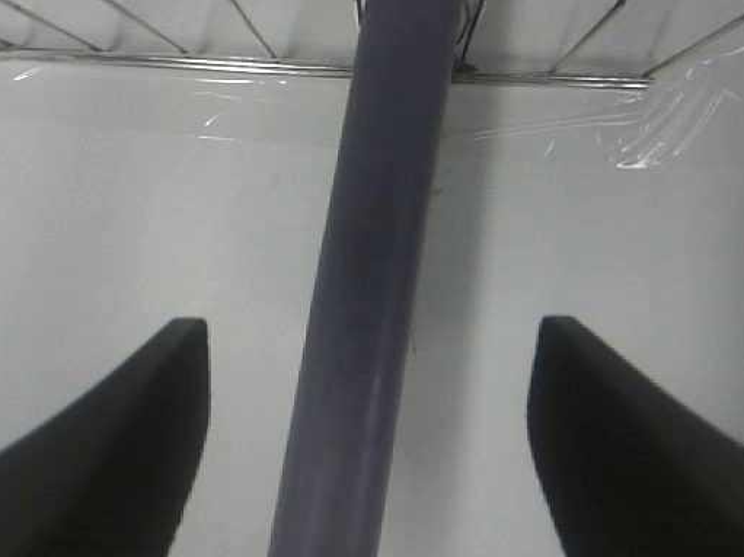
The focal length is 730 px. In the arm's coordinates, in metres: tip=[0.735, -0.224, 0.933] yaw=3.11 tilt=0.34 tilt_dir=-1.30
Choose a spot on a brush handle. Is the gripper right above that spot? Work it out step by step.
Brush handle: pixel (377, 224)
Going straight down, the gripper lands at: (395, 282)
Error right in the image ~ -0.006 m
Error up in the image ~ 0.016 m
Image right, in the arm's axes = (cos(yaw), sin(yaw)) = (cos(3.11), sin(3.11)) = (-1.000, 0.032)
Image up, in the arm's axes = (-sin(yaw), cos(yaw)) = (-0.032, -1.000)
Move = error right * image right + error up * image up = -0.006 * (-1.000, 0.032) + 0.016 * (-0.032, -1.000) = (0.005, -0.016) m
New position = tip + move = (0.735, -0.224) + (0.005, -0.016) = (0.740, -0.240) m
Length of the move = sqrt(0.005**2 + (-0.016)**2) = 0.017 m
Lined up (within 0.02 m)? 0.017 < 0.02, so yes
